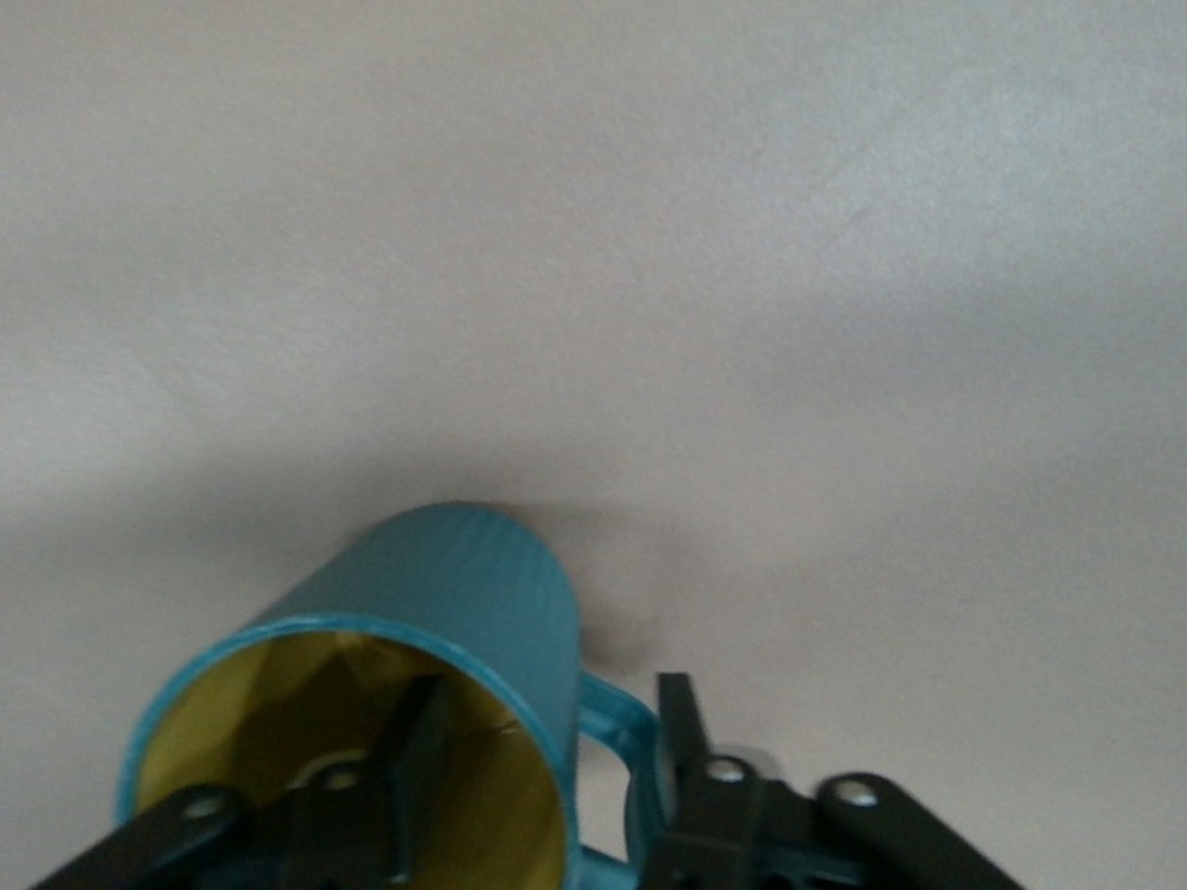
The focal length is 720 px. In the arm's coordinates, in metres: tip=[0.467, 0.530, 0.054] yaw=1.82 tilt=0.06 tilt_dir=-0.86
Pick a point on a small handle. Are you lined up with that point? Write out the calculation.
Small handle: at (622, 724)
Spot straight below the gripper: (568, 624)
Offset right in the picture ≈ 0.016 m
Offset up in the picture ≈ -0.010 m
Picture right, in the arm's axes = (cos(yaw), sin(yaw)) = (cos(1.82), sin(1.82)) = (-0.247, 0.969)
Picture up, in the arm's axes = (-sin(yaw), cos(yaw)) = (-0.969, -0.247)
Move = offset right × picture right + offset up × picture up = 0.016 × (-0.247, 0.969) + (-0.010) × (-0.969, -0.247) = (0.006, 0.018) m
Goal = tip + move = (0.467, 0.530) + (0.006, 0.018) = (0.473, 0.548) m
Distance to move = √(0.006² + 0.018²) = 0.019 m
Lined up (within 0.02 m)? 0.019 < 0.02, so yes
